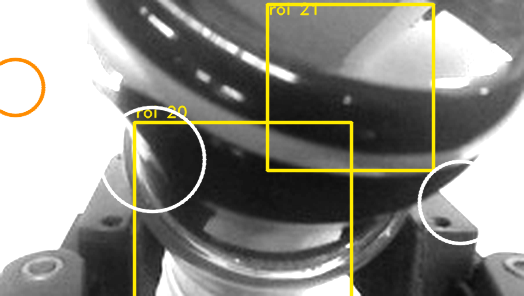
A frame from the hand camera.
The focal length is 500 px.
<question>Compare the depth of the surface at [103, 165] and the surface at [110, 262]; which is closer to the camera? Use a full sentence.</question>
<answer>From the camera's viewpoint, the closer of the surface at [103, 165] and the surface at [110, 262] is the surface at [110, 262].</answer>
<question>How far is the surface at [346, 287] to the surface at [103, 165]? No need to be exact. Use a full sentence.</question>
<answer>Between the surface at [346, 287] and the surface at [103, 165], the distance is 8 cm.</answer>
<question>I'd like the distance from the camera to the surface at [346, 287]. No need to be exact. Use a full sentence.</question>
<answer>The surface at [346, 287] appears at a camera distance of 14 cm.</answer>
